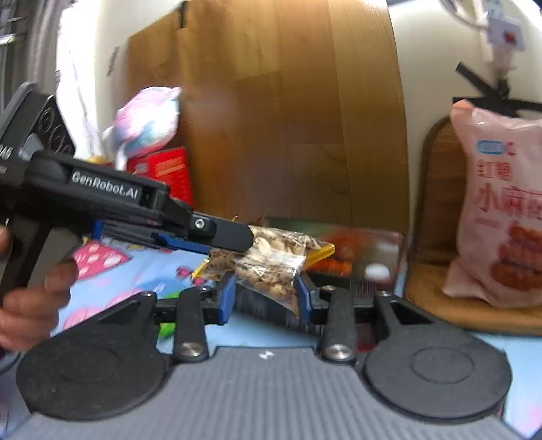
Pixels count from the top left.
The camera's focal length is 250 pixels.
- tall wooden panel (x, y): 287,111
- cream wall position in the image: 430,51
- depth of the wooden board near 437,210 (mm): 292
- light blue cartoon-print cloth (x, y): 162,267
